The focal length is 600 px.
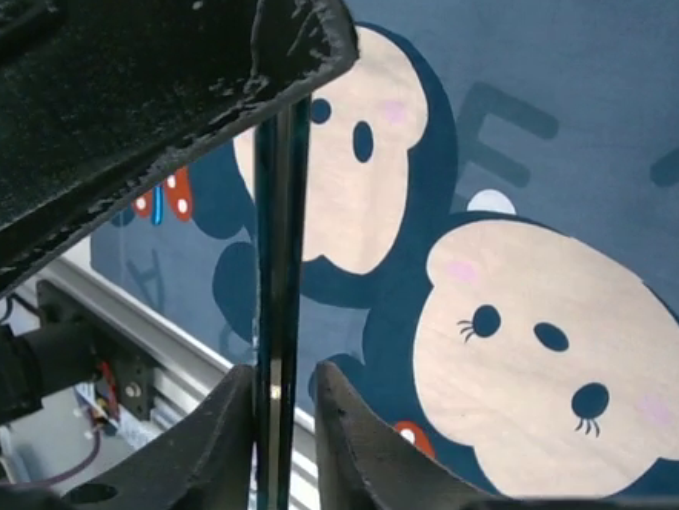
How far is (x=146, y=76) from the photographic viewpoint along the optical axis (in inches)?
2.97

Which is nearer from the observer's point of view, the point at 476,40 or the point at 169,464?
the point at 169,464

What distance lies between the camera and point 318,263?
0.348 meters

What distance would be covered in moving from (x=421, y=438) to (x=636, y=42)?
0.211 meters

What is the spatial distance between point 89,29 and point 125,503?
0.182ft

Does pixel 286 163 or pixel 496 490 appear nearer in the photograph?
pixel 286 163

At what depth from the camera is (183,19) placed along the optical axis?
74 millimetres

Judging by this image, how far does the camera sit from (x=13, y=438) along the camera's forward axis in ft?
2.651

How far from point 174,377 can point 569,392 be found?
0.328 m

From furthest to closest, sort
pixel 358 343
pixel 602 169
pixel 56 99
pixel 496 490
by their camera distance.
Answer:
pixel 358 343 → pixel 496 490 → pixel 602 169 → pixel 56 99

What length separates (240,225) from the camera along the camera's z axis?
1.264 feet

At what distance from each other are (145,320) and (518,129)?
0.357 m

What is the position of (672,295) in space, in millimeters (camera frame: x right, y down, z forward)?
(125, 16, 233)

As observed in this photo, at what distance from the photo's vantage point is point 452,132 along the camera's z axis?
0.275 metres

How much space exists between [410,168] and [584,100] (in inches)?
3.24

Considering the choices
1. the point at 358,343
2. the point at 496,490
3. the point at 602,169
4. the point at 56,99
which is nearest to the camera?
the point at 56,99

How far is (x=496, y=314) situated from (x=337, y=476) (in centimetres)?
21.3

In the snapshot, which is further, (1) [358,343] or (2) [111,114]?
(1) [358,343]

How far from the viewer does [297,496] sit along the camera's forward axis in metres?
0.419

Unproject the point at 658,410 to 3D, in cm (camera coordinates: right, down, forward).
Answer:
(12.8, 6.3, 24.6)

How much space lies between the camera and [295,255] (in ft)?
0.333

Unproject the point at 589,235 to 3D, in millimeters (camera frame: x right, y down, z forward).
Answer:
(99, -7, 247)

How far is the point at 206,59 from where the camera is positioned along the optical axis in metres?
0.077
